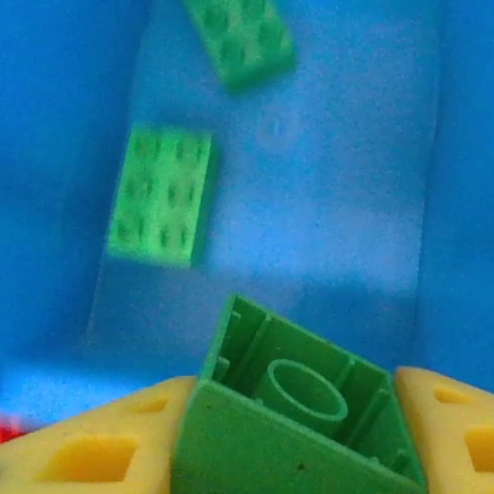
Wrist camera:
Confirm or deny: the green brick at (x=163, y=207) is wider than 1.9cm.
Yes.
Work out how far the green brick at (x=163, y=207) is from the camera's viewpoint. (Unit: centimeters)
21cm.
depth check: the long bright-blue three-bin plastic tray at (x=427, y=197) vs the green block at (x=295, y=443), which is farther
The long bright-blue three-bin plastic tray.
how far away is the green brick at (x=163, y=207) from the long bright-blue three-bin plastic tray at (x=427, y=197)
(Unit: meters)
0.10m.
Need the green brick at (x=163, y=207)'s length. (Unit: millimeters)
50mm.
